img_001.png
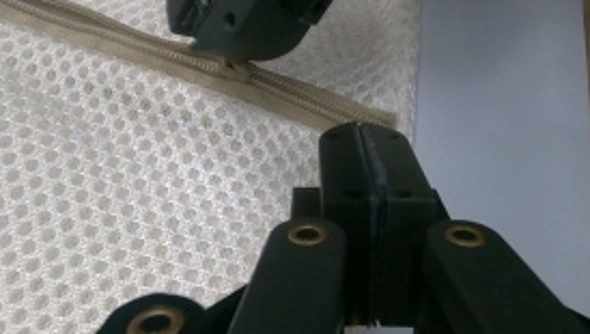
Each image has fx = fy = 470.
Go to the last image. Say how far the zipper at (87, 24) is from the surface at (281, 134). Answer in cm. Just about 6 cm.
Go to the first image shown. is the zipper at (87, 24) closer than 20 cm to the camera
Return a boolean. True
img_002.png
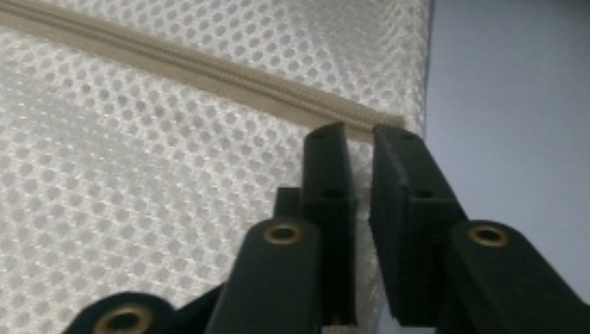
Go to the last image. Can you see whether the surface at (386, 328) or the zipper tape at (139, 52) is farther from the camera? The zipper tape at (139, 52), it's more distant.
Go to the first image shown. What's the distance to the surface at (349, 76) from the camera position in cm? Estimated at 12 cm.
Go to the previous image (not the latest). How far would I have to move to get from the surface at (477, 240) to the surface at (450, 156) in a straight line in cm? Just about 6 cm.
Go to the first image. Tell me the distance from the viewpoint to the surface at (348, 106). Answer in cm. The camera is 11 cm from the surface at (348, 106).
